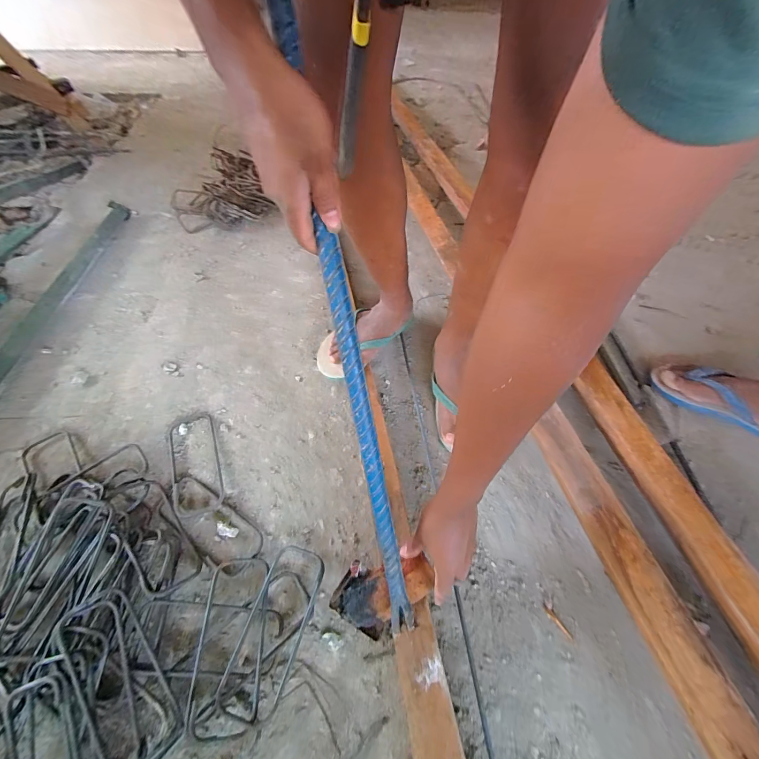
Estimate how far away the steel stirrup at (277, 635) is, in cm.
49.4
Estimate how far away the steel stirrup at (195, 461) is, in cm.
64.7
